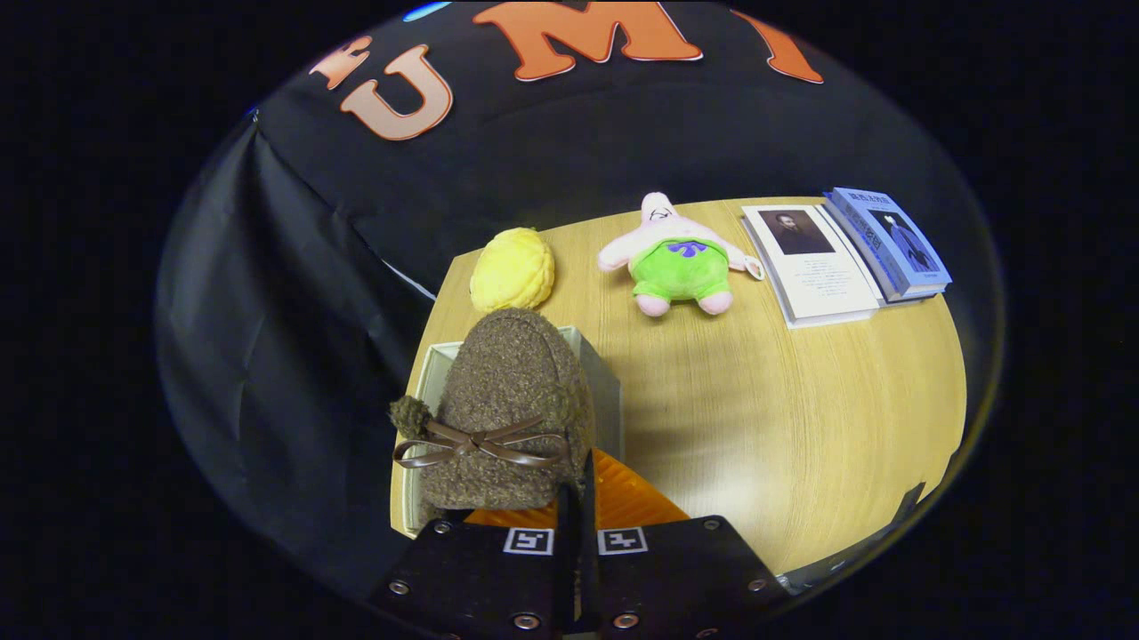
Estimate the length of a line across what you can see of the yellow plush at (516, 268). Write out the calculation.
Actual size ≈ 13.1 cm
Edges: (473, 273), (554, 264)
Size in the image = √((554 - 473)² + (273 - 264)²) = 81 px
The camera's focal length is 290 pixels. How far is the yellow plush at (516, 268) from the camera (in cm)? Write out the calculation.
Depth = focal length × actual size / size in the image = 290 × 13.1 / 81 = 46.9 cm
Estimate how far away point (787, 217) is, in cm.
38.4
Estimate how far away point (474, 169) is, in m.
0.54
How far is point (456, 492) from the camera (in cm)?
9.2
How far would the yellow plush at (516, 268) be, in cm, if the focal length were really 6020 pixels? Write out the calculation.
Depth = focal length × actual size / size in the image = 6020 × 13.1 / 81 = 973.6 cm
